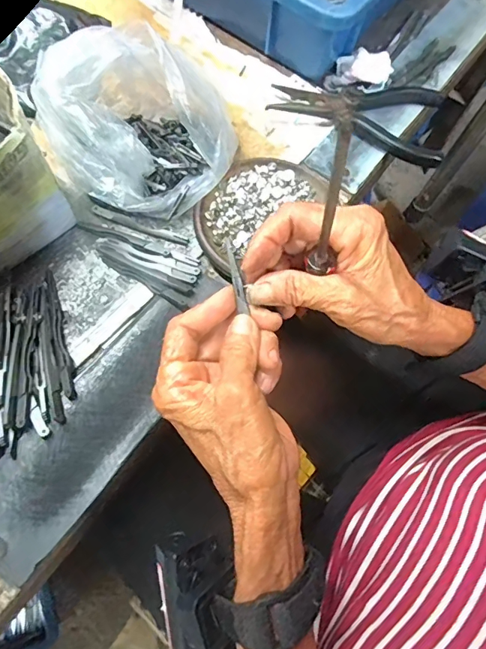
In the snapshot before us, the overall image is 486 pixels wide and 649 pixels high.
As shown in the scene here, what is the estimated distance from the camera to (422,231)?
1099mm

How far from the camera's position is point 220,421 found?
0.713ft

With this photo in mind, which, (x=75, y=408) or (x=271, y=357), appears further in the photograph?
(x=75, y=408)

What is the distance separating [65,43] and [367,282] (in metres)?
0.248

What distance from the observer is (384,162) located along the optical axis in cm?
40.0

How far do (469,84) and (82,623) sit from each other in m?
1.336

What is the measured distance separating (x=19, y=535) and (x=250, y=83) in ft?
1.317

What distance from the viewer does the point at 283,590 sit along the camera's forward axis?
21.9cm

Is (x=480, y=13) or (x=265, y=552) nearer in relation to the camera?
(x=265, y=552)

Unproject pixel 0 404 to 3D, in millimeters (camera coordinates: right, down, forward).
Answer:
(-144, 48, 264)

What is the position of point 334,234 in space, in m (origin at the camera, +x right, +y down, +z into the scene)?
(0.049, -0.048, 0.237)

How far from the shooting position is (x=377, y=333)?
0.815 feet

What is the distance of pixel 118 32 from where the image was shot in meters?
0.297

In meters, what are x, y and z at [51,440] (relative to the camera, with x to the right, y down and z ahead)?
(-0.116, 0.070, 0.269)

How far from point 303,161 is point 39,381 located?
0.887 feet

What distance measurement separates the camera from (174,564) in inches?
9.48

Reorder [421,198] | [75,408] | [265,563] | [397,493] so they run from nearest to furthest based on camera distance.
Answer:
[265,563], [75,408], [397,493], [421,198]

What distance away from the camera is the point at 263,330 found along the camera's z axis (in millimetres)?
259

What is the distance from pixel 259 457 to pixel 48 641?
0.753m

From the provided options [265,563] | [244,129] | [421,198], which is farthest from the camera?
[421,198]

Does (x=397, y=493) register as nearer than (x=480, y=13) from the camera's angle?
Yes

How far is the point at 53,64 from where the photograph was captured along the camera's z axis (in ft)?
0.948

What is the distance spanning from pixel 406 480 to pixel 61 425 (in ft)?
0.786
